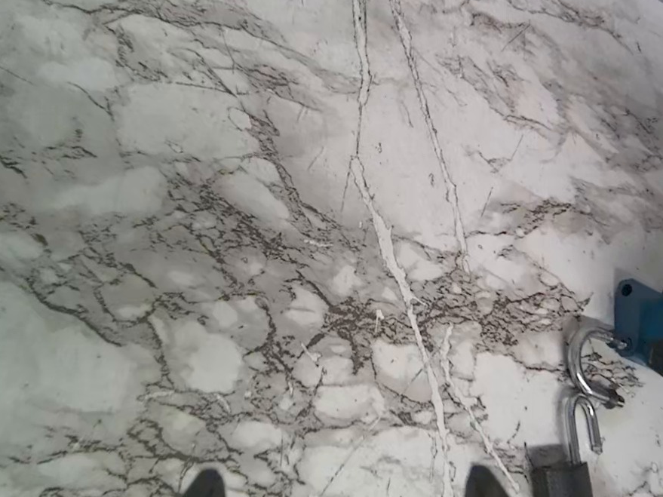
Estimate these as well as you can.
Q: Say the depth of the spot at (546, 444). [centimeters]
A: about 26.6 cm
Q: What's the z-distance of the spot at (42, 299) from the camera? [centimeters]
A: about 18.4 cm
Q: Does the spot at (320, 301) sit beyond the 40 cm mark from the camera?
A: no
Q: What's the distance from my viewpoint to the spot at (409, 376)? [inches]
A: about 9.5 in
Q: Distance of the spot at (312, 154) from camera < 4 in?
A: no
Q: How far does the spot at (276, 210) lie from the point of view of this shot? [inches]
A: about 9.1 in
